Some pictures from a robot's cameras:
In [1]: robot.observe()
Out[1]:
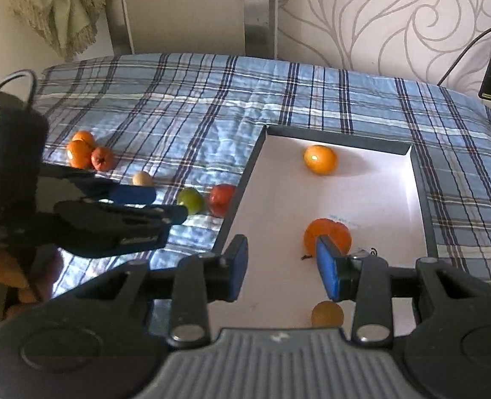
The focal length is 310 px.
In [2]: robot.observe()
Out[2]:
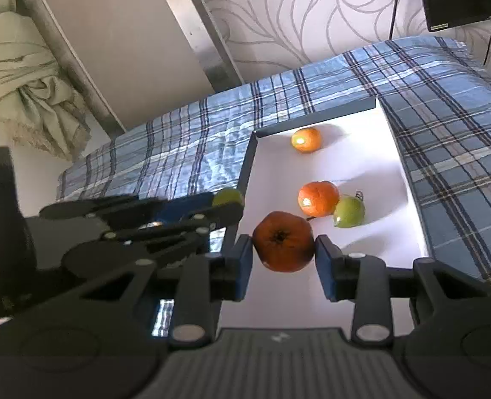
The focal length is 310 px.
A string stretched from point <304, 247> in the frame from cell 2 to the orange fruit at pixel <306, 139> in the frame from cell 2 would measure 10 in.
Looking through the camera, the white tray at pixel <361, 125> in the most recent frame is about 14 in away.
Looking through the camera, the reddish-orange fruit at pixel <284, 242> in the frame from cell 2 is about 5 in away.
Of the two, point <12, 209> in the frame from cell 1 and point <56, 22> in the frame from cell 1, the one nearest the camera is point <12, 209> in the frame from cell 1.
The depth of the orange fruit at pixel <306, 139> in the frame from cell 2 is 15 in.
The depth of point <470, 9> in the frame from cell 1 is 17 in.
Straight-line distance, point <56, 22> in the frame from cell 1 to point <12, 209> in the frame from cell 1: 23 in.
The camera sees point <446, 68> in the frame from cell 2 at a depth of 15 in.
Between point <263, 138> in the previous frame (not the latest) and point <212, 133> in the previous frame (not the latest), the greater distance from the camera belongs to point <212, 133> in the previous frame (not the latest).
